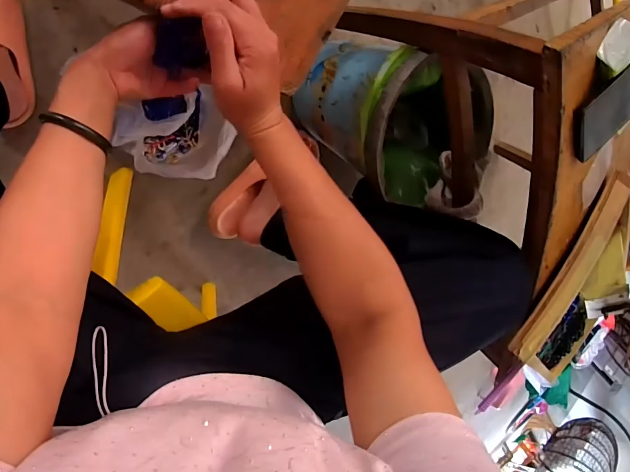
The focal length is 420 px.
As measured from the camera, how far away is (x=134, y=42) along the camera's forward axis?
32.3 cm

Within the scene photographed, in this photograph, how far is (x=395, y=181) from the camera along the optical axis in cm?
66.3

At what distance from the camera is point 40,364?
0.681ft

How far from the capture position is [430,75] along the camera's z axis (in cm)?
56.0

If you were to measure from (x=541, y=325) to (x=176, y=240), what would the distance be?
64.9cm

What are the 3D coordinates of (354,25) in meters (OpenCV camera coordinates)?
(0.076, -0.304, 0.566)

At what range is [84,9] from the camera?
50.2 centimetres

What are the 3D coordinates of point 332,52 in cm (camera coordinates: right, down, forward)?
(4.6, -30.9, 67.4)

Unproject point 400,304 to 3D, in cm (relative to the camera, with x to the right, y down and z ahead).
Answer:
(7.9, 5.9, 36.8)

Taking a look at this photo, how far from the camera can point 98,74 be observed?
0.312m

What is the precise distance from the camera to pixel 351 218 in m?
0.373

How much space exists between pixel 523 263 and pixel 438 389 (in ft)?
1.056

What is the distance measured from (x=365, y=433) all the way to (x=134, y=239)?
587mm

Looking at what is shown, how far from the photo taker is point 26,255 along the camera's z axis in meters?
0.226

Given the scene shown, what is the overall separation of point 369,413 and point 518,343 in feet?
1.091

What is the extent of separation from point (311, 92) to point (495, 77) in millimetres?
694

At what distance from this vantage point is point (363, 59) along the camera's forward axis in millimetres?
598

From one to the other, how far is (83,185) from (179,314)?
0.258m
